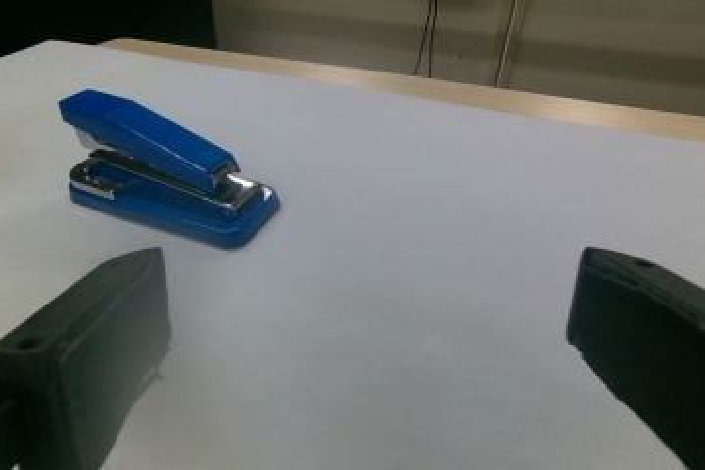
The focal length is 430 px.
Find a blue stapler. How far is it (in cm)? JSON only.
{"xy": [157, 179], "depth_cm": 24.0}
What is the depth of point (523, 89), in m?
1.355
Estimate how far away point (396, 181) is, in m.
0.269
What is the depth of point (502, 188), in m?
0.258
